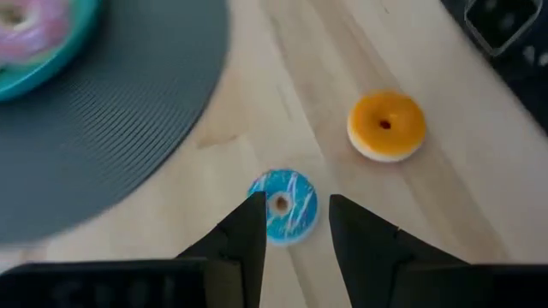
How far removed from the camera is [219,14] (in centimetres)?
29.4

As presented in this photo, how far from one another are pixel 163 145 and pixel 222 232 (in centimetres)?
19.5

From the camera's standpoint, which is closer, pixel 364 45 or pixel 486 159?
pixel 486 159

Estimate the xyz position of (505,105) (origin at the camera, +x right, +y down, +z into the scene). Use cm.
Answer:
(18.2, -4.2, 21.7)

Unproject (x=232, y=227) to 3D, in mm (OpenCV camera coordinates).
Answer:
(-12, 18, 74)

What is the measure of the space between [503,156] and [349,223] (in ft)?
0.620

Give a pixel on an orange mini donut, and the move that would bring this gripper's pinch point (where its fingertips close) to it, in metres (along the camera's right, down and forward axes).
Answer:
[387, 127], offset (0.074, -0.042, 0.099)

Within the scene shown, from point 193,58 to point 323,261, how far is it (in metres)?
0.223

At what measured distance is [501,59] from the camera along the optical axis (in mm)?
204

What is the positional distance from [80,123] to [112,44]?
0.316 feet

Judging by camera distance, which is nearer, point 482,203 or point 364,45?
point 482,203

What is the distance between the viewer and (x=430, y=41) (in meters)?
0.248

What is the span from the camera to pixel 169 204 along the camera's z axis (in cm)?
22.5

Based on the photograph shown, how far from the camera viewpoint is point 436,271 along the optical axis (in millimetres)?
50

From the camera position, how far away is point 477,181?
200 millimetres

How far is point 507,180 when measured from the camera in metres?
0.197

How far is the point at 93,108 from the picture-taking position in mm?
270

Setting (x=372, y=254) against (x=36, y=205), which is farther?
(x=36, y=205)

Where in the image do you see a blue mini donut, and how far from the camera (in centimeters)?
(282,205), 19.7 centimeters
